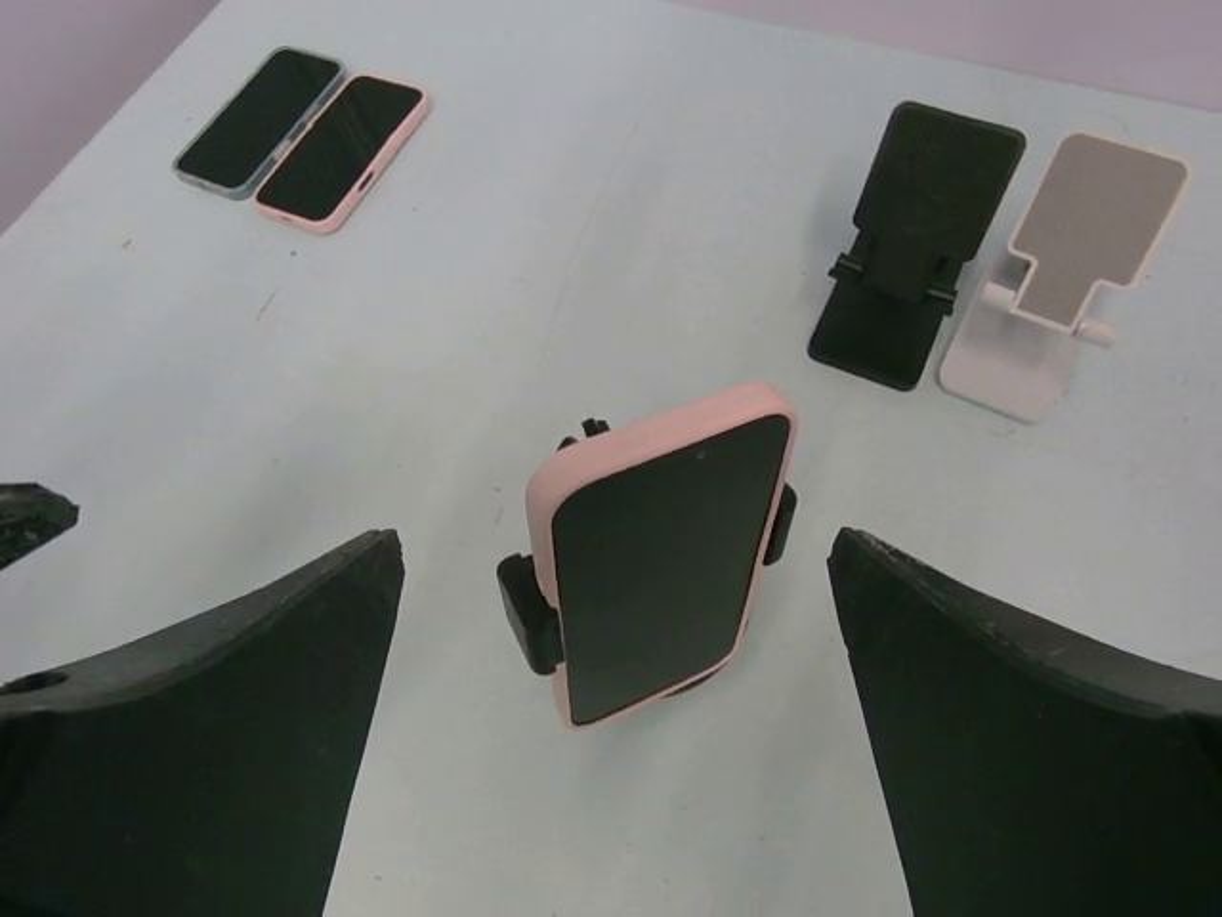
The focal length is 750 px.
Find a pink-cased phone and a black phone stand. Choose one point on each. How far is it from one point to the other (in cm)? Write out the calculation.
Pink-cased phone: pixel (587, 463), depth ≈ 17.7 cm
Black phone stand: pixel (944, 167), depth ≈ 38.5 cm
Gap across the image ≈ 23.5 cm
Depth gap = 38.5 - 17.7 = 20.8 cm
Straight-line distance = √(gap across the image² + depth gap²) = √(23.5² + 20.8²) = 31.4 cm
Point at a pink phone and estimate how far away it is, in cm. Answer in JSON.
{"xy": [652, 516], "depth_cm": 19.8}
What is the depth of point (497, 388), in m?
0.48
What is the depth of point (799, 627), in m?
0.40
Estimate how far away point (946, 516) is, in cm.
41.8
